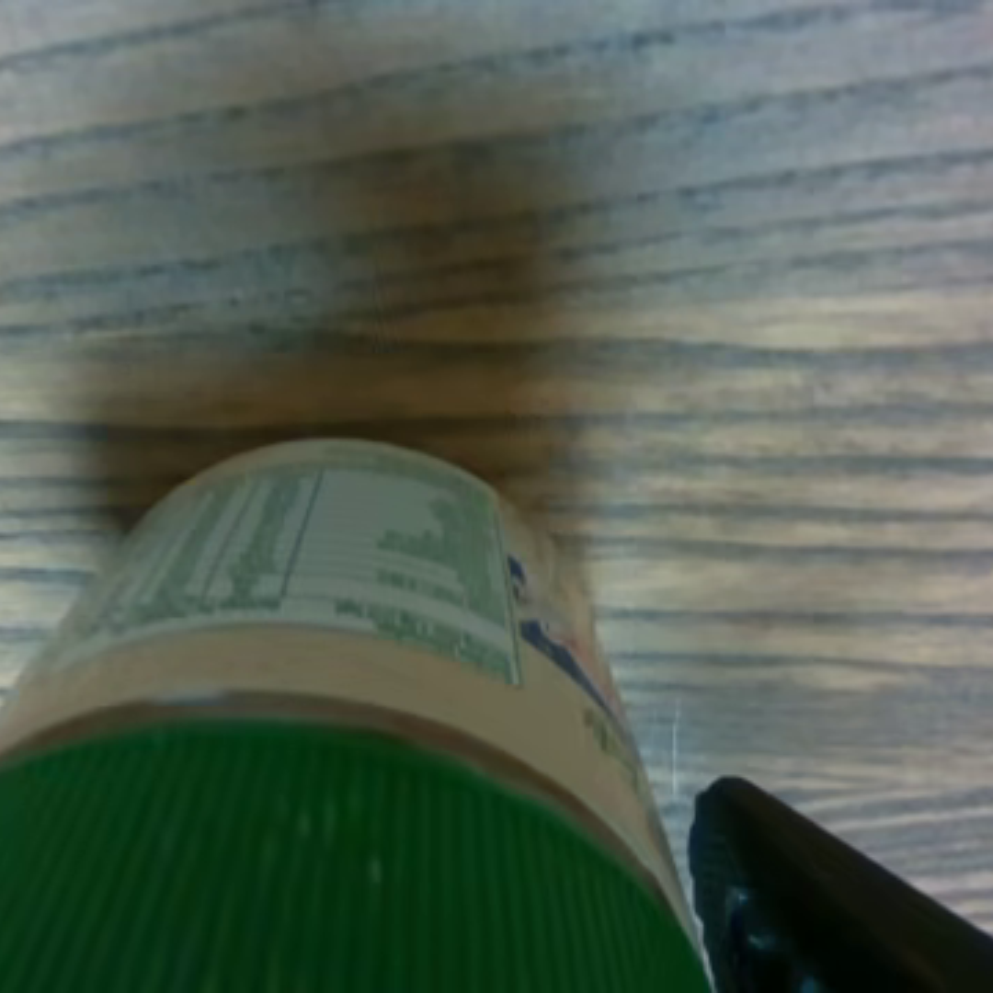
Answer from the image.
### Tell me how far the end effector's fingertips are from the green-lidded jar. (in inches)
1.5 inches

